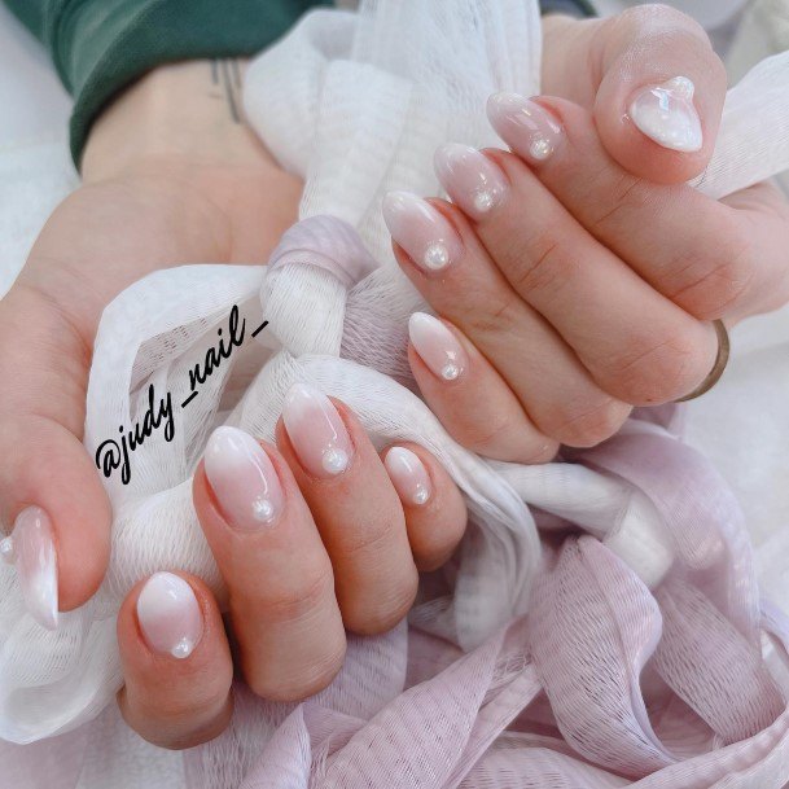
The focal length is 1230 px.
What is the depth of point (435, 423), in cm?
18.9
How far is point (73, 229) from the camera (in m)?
0.211
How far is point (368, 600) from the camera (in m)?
0.186
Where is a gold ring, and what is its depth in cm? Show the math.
Position in the image: (717, 365)
Edges: (693, 399), (724, 325)
Apparent size = √((724 − 693)² + (399 − 325)²) = 80 px
Actual size ≈ 1.3 cm
Distance from the camera = focal length × actual size ÷ apparent size = 1230 × 1.3 ÷ 80 = 20.0 cm
